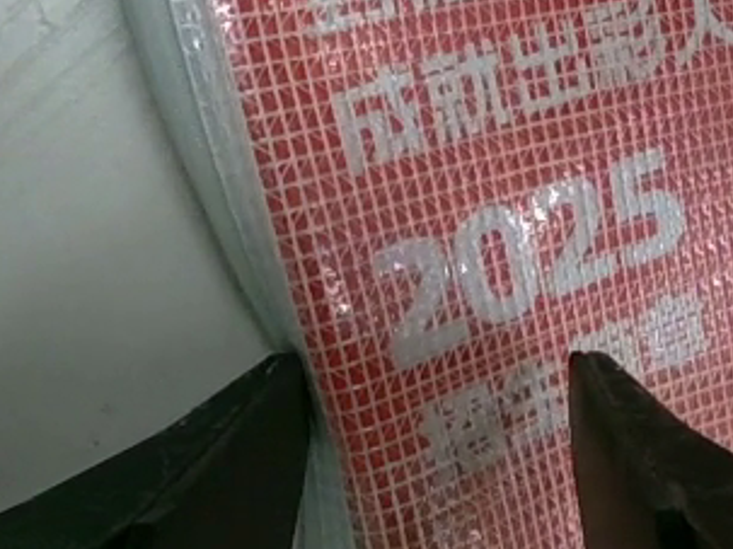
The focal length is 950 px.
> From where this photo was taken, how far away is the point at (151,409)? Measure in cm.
approx. 14.8cm
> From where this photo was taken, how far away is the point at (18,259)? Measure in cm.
approx. 14.1cm
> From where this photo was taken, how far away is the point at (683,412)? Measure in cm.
approx. 16.8cm
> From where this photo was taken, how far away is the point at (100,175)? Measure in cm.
approx. 14.1cm
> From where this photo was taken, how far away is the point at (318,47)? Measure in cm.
approx. 14.2cm
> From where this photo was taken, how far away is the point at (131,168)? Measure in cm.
approx. 14.2cm
